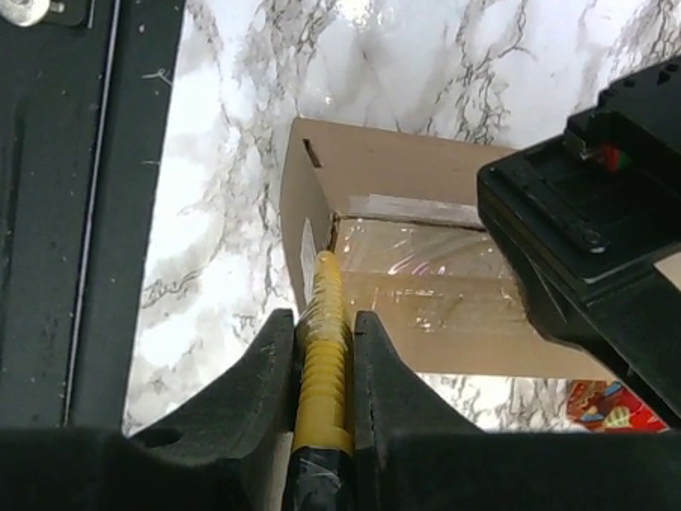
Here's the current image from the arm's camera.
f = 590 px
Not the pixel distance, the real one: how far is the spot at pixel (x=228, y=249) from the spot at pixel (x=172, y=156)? Around 0.068 m
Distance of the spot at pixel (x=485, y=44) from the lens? Around 0.382 m
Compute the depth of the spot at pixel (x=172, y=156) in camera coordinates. Around 0.367 m
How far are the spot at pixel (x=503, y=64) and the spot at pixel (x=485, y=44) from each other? Around 0.018 m
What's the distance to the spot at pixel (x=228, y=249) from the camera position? Around 0.387 m
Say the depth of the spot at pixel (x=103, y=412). Around 0.403 m
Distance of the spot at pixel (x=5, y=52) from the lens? Around 0.336 m
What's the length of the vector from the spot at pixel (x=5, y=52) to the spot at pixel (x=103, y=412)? Around 0.233 m
